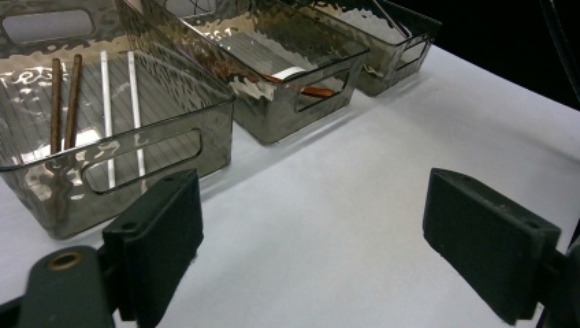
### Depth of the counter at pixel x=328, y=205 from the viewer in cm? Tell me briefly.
Seen from the camera, the counter at pixel x=328, y=205 lies at a depth of 27.3 centimeters.

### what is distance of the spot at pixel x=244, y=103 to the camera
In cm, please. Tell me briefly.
The camera sees the spot at pixel x=244, y=103 at a depth of 30.2 centimeters.

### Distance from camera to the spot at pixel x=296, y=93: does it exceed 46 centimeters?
No

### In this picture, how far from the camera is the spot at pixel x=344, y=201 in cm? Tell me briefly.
The spot at pixel x=344, y=201 sits 27.9 centimeters from the camera.

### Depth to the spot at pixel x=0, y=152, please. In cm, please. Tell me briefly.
The spot at pixel x=0, y=152 is at a depth of 22.4 centimeters.

